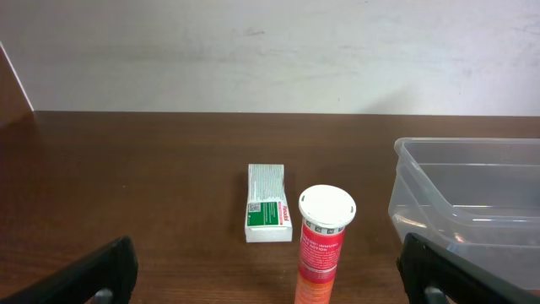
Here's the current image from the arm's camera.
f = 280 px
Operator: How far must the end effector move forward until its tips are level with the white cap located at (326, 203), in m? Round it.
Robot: 0.06 meters
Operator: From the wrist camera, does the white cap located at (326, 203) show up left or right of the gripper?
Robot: right
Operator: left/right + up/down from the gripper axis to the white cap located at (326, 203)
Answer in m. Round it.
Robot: right by 0.03 meters, down by 0.03 meters
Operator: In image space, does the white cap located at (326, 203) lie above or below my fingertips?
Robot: above
